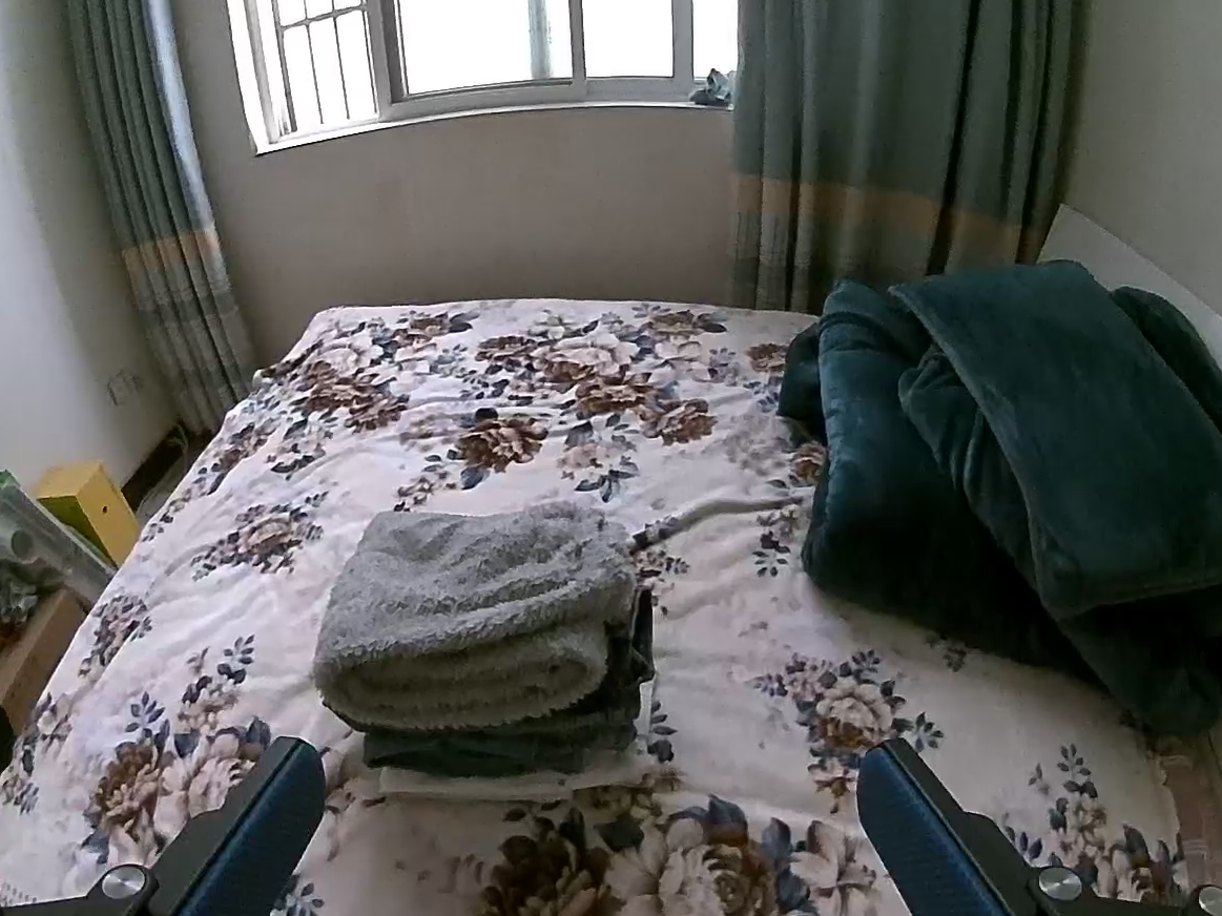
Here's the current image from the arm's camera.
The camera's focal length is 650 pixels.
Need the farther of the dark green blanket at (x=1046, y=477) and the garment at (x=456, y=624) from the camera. the dark green blanket
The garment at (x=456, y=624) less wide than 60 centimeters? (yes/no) yes
